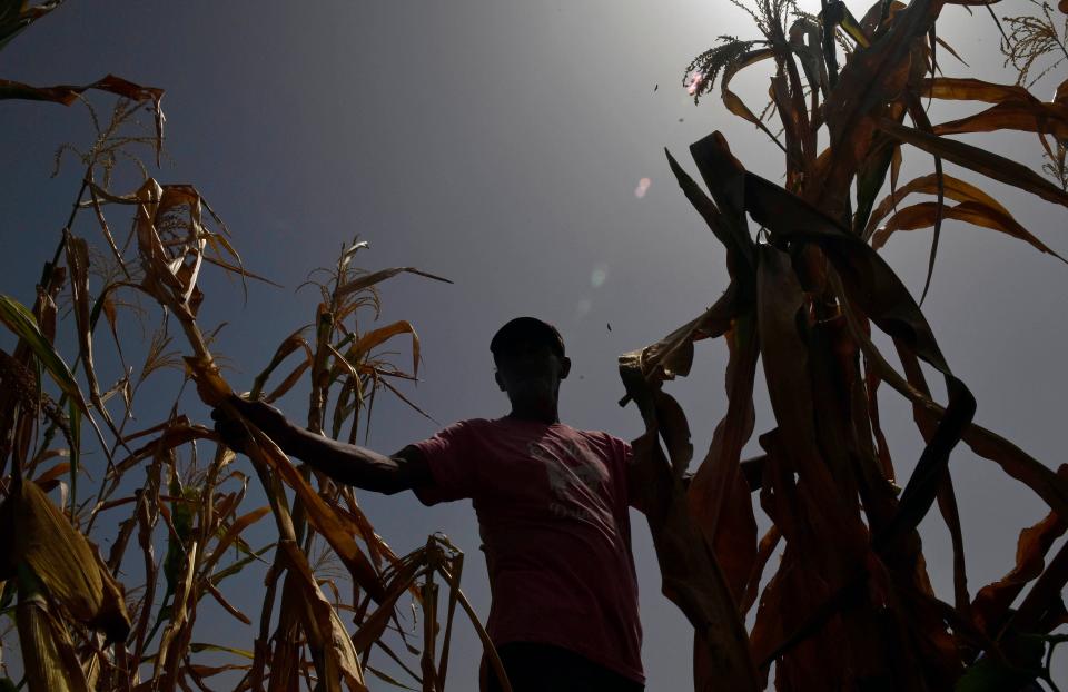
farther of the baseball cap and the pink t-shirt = the baseball cap
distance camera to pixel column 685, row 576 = 2.38 meters
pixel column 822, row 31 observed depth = 3.15 meters
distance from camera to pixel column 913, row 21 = 2.82 meters
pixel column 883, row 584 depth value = 2.34 meters
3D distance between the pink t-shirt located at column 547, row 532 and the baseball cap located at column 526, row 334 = 0.68 meters
